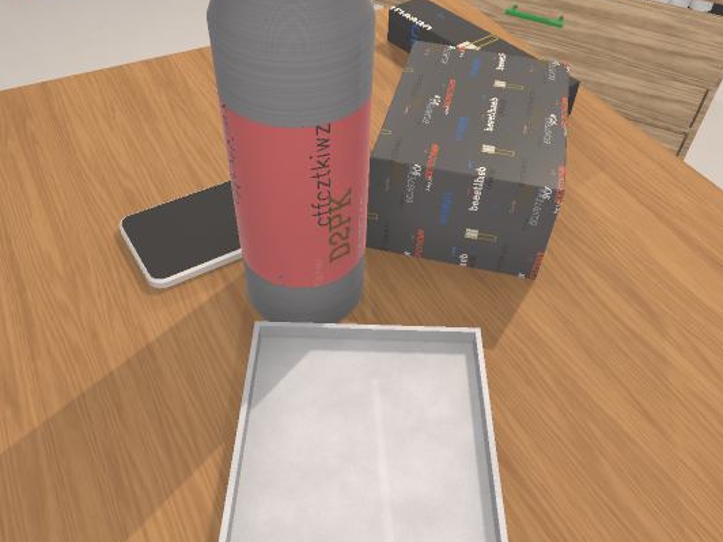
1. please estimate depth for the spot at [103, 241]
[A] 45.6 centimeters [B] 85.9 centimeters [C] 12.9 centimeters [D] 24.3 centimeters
[A] 45.6 centimeters
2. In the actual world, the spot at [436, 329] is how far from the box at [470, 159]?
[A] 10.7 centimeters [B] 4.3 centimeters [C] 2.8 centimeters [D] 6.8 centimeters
[A] 10.7 centimeters
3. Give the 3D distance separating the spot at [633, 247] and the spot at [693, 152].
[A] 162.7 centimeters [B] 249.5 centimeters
[A] 162.7 centimeters
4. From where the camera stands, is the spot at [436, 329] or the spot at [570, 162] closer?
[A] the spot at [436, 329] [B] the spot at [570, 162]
[A] the spot at [436, 329]
